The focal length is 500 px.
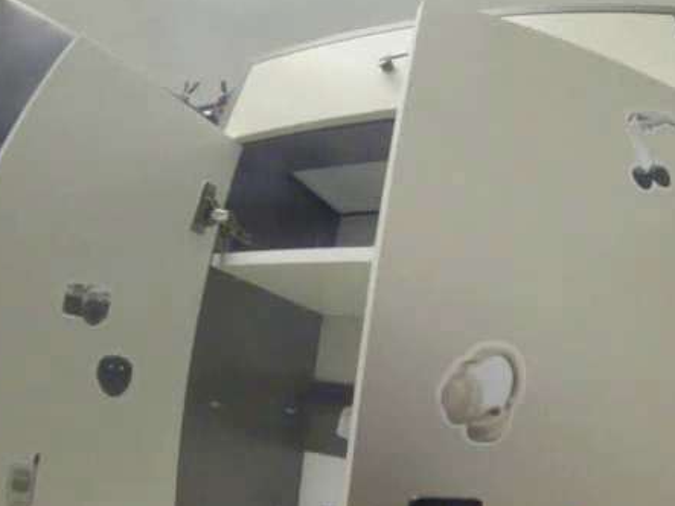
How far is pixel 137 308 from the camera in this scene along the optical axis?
37.4cm

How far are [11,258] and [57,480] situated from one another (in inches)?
6.96

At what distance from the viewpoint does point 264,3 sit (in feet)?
4.645

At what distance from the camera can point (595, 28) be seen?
356 millimetres

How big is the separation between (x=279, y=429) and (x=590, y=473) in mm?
432

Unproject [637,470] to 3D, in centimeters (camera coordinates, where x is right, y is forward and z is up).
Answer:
(14.8, 18.7, -12.0)

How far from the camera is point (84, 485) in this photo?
0.975 feet

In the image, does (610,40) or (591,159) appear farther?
(610,40)

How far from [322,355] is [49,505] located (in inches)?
17.04

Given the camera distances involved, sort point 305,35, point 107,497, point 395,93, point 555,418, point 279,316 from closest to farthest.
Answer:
point 555,418, point 107,497, point 395,93, point 279,316, point 305,35

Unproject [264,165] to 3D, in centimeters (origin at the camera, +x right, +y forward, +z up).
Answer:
(-8.2, 53.0, 11.0)

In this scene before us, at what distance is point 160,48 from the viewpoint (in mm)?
1649

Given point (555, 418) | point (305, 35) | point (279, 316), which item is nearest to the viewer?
point (555, 418)

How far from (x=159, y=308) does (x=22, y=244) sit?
0.144 m

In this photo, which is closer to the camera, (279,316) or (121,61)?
(121,61)

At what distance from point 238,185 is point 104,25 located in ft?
5.169

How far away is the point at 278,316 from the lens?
57.0 cm

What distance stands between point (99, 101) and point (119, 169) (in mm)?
66

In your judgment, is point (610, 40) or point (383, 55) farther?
point (383, 55)

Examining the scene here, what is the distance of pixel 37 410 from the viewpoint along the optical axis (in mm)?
277

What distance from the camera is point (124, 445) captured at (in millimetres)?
342

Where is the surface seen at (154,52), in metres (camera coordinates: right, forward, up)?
(-0.727, 1.673, 0.895)

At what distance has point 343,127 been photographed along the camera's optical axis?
43.4 cm
